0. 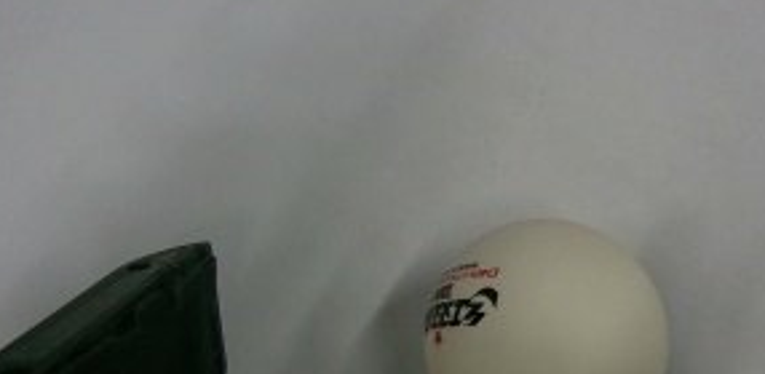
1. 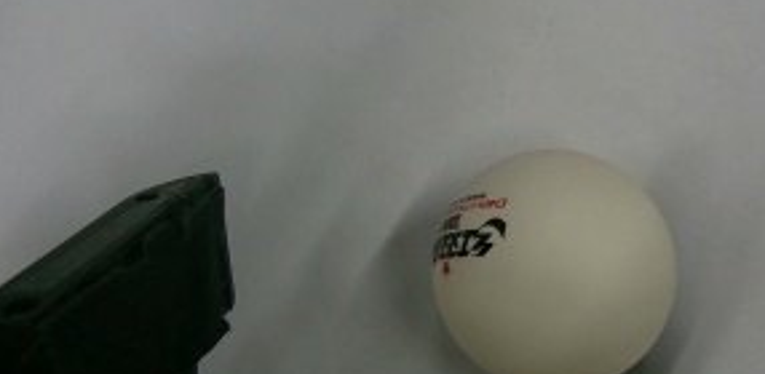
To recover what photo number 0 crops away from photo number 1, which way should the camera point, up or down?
down

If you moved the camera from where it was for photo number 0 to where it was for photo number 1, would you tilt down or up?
down

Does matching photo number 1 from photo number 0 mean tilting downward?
yes

